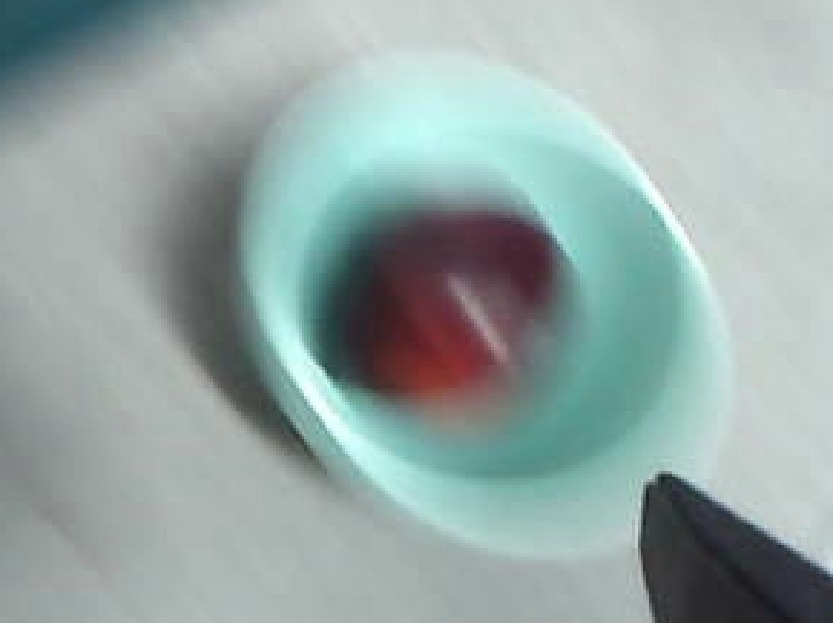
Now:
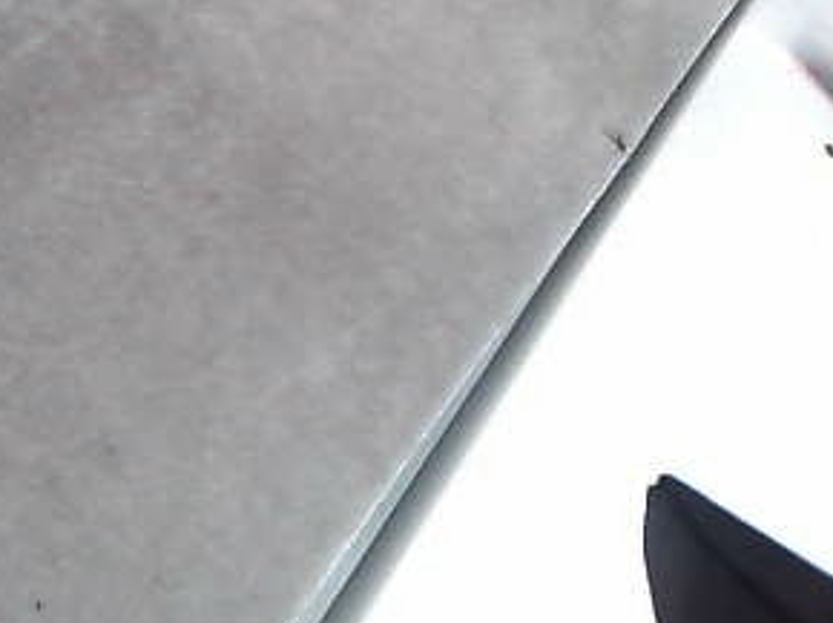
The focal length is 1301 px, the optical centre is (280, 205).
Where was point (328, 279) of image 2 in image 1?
hidden
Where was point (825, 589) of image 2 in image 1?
on the gripper
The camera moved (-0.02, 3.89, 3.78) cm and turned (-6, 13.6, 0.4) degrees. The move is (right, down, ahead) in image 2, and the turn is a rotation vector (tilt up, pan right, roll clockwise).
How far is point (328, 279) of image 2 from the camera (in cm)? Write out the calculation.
Same point in image 1: hidden, so can't triangulate
Depth by eye ≈ 34.7 cm
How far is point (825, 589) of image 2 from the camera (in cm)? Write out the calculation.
Same point in image 1: it moves with the camera, so can't triangulate
Depth by eye ≈ 9.8 cm
